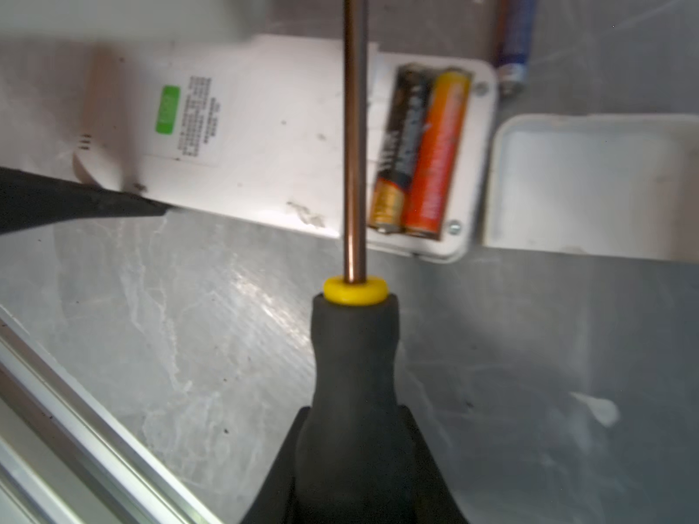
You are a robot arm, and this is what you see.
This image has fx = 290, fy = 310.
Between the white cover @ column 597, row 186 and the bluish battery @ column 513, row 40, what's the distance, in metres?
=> 0.049
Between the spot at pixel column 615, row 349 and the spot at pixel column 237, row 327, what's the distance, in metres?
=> 0.129
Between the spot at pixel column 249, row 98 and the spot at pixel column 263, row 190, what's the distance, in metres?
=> 0.030
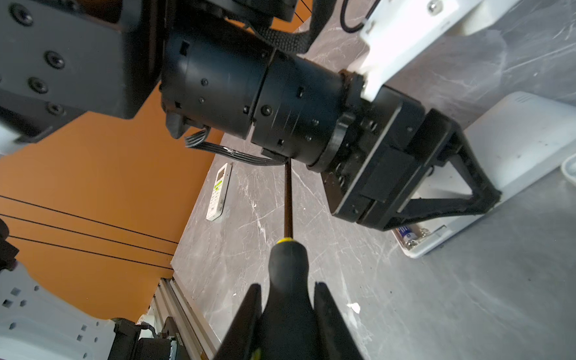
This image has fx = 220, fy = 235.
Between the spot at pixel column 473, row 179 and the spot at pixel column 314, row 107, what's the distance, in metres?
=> 0.098
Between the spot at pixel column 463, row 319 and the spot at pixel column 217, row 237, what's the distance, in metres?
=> 0.440
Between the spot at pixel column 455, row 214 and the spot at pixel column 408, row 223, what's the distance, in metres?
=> 0.034
